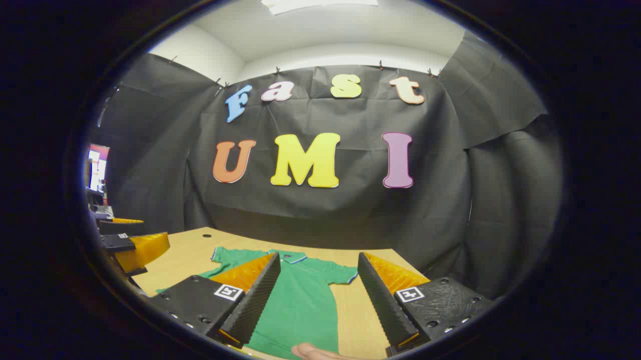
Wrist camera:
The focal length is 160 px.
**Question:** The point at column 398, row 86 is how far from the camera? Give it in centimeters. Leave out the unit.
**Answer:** 80.3

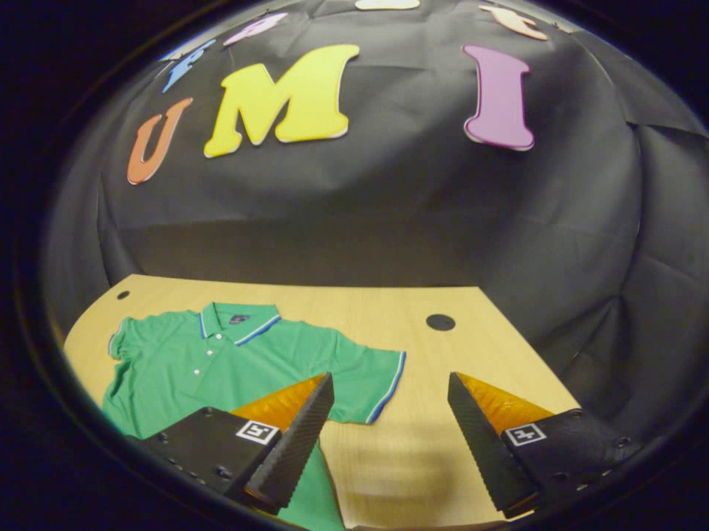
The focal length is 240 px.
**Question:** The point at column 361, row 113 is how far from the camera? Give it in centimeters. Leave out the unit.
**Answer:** 35.9

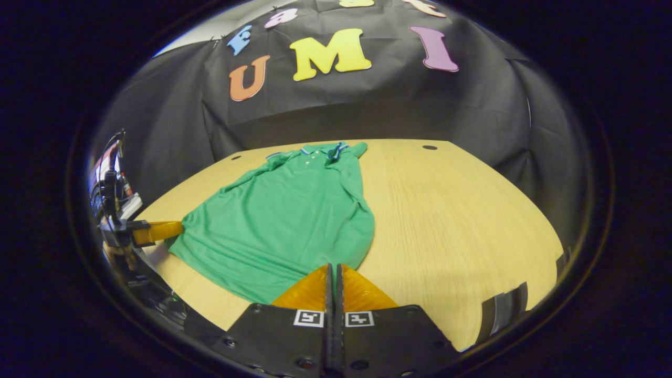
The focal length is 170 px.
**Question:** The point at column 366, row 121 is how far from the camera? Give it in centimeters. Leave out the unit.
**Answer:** 62.6

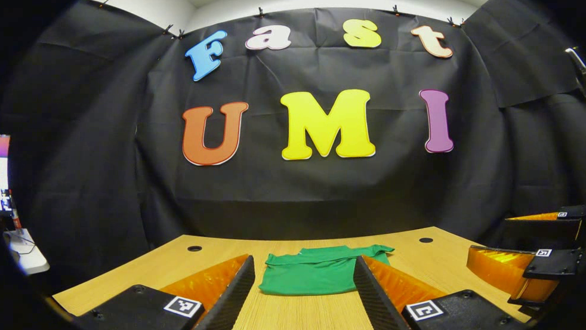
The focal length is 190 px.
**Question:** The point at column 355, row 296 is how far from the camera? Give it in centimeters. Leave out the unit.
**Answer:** 29.0

